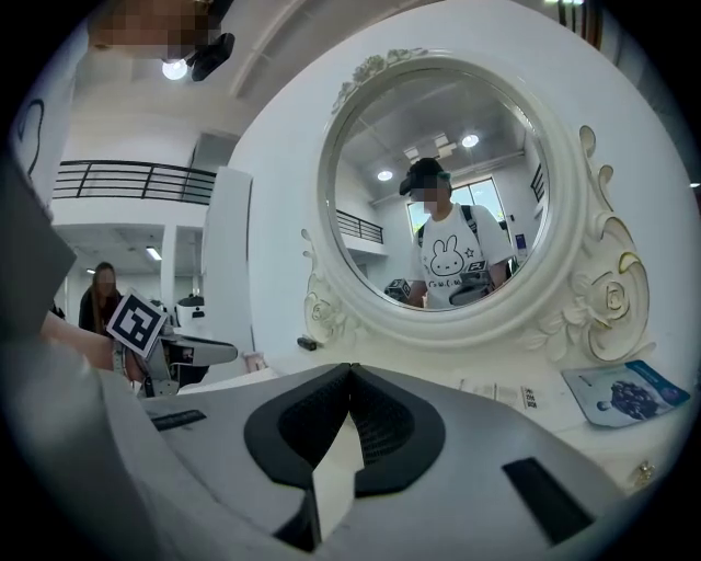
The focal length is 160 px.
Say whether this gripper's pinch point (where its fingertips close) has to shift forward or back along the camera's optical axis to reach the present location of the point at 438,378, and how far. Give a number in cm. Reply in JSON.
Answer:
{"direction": "forward", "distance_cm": 10.0}

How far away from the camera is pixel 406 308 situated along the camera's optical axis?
0.850 feet

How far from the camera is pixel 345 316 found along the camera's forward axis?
346 mm

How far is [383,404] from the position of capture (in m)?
0.072

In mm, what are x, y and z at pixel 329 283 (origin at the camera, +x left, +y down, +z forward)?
(47, 8, 363)

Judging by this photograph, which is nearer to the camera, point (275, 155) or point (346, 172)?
point (346, 172)

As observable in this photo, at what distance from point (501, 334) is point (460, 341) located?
0.053 m

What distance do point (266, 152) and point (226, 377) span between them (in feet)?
4.510

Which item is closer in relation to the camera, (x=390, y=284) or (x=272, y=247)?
(x=390, y=284)

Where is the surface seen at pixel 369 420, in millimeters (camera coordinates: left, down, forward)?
(-11, 83, 80)

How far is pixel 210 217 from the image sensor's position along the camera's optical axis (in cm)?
78.3

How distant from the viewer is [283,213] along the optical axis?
585 millimetres

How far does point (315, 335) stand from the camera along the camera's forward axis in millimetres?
404

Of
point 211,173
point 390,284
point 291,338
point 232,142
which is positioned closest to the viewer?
point 390,284

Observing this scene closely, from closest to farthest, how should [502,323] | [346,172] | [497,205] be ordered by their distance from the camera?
[502,323] < [497,205] < [346,172]

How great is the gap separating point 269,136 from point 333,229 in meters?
1.035

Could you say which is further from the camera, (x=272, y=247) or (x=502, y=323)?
(x=272, y=247)

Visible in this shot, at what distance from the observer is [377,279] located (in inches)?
12.92

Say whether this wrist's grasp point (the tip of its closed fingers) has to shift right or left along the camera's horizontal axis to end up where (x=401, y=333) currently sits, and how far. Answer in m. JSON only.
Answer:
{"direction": "right", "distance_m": 0.087}

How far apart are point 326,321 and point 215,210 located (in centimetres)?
102.5

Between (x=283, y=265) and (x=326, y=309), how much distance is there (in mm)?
318

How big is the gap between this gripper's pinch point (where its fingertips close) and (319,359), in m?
0.283

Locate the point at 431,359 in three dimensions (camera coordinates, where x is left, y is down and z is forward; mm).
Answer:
(-124, 124, 226)

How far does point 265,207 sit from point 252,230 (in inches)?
9.07

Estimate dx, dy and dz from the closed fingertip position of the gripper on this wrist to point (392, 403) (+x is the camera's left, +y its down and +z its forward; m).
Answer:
(-0.027, 0.007, -0.039)

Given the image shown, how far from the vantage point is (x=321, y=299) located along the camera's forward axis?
1.257 feet

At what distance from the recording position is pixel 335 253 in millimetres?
362
